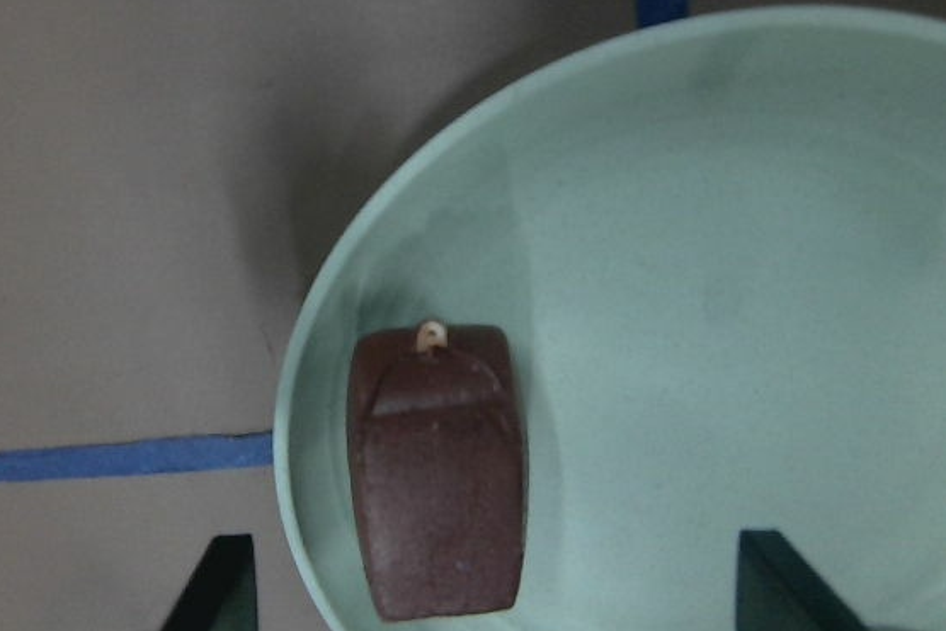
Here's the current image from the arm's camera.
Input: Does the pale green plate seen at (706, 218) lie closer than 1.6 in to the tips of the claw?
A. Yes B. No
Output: B
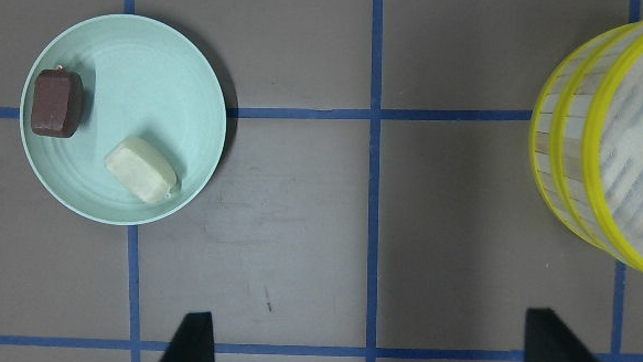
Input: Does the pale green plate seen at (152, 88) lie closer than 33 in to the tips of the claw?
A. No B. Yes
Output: B
